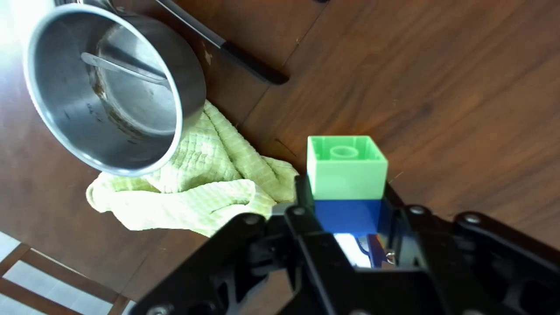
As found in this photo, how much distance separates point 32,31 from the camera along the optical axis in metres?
0.27

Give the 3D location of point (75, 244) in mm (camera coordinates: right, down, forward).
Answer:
(-402, 166, 625)

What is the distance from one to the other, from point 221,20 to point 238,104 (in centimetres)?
9.0

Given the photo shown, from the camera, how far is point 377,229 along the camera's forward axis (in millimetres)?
150

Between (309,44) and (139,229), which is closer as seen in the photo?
(309,44)

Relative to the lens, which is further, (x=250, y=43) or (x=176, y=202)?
(x=176, y=202)

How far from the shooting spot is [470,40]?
0.27 metres

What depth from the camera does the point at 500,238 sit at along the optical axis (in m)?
0.11

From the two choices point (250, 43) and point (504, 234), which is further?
point (250, 43)

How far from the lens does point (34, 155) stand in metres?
0.49

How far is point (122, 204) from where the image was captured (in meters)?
0.42

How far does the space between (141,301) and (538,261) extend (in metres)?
0.11

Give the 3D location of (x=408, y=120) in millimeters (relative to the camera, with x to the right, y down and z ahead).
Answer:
(129, -40, 327)

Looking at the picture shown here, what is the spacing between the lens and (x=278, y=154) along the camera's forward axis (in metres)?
0.39

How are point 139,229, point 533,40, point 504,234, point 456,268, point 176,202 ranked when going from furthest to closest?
1. point 139,229
2. point 176,202
3. point 533,40
4. point 504,234
5. point 456,268

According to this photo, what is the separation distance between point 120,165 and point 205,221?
0.15 meters

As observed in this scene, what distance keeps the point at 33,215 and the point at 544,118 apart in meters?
0.77

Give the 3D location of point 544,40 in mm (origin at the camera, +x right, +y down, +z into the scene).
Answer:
(214, -96, 262)

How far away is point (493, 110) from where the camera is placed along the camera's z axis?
0.30 m

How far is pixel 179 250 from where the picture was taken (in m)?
0.56

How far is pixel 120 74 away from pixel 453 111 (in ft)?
1.16

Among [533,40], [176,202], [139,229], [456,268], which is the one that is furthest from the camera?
[139,229]

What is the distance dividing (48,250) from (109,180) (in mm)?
384
